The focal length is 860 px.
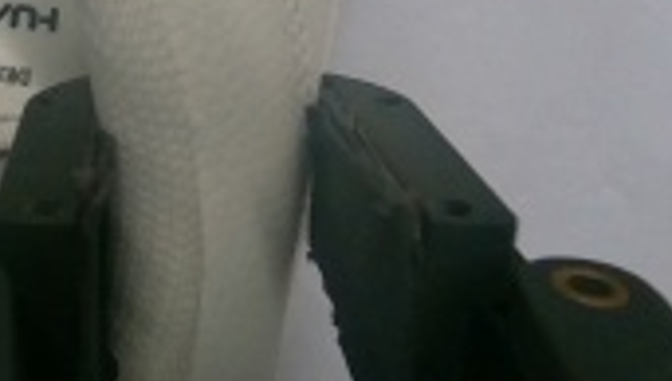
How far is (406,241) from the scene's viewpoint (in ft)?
0.255

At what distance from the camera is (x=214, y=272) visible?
0.091 m

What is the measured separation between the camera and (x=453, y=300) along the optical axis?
0.079 meters

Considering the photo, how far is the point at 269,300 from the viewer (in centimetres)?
10.2

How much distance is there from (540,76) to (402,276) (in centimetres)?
10.7

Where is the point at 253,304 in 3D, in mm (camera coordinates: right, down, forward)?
(-10, 13, 98)

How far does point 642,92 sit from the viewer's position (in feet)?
0.580

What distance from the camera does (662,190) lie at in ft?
0.572

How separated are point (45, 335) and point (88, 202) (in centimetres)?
1.2

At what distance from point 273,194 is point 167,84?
0.81 inches

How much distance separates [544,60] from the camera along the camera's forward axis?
17.7 centimetres

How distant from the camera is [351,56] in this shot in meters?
0.176

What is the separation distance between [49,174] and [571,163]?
11.9cm

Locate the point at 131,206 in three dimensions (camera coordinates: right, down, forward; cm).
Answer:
(-2.1, 0.2, 8.7)

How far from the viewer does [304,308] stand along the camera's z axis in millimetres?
170

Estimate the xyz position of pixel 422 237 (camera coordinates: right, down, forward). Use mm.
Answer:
(7, 4, 77)
